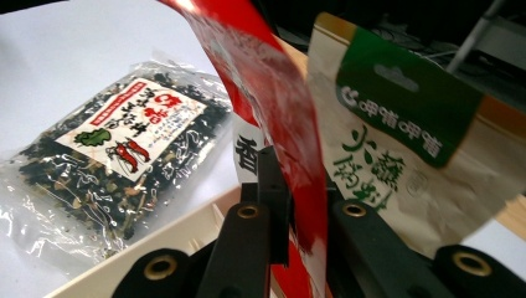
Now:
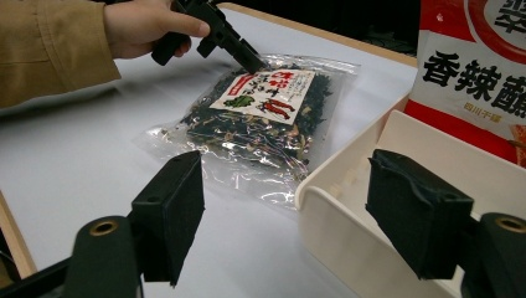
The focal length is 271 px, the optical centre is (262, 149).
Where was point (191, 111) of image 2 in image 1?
[40, 139]
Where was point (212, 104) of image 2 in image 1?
[62, 136]
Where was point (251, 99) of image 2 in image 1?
[107, 137]
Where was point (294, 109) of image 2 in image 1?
[149, 159]
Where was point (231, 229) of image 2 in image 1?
out of view
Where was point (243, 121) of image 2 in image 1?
[80, 168]
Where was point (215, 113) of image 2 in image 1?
[58, 150]
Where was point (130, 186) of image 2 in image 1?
out of view
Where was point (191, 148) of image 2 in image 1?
[10, 194]
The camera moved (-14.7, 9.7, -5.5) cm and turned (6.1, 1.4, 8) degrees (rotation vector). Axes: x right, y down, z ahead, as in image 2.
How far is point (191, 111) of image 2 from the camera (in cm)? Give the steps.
In image 1: (40, 139)
Lens distortion: small
Without the rotation = (40, 139) rotated by (-6.1, -1.4, -8) degrees = (30, 200)
Parallax in x = 30 - 191 = -161 px
Pixels from centre = 30 - 262 = -232 px
Depth = (focal length × move right - pixels from centre × move ahead) / parallax = (271 × (-14.7) - (-232) × (-5.5)) / (-161) = (-3983.7 - 1276) / (-161) = -5259.7 / (-161) = 32.7 cm
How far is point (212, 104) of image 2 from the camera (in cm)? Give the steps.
In image 1: (62, 136)
Lens distortion: small
Without the rotation = (62, 136) rotated by (-6.1, -1.4, -8) degrees = (52, 194)
Parallax in x = 52 - 212 = -160 px
Pixels from centre = 52 - 262 = -210 px
Depth = (focal length × move right - pixels from centre × move ahead) / parallax = (271 × (-14.7) - (-210) × (-5.5)) / (-160) = (-3983.7 - 1155) / (-160) = -5138.7 / (-160) = 32.1 cm
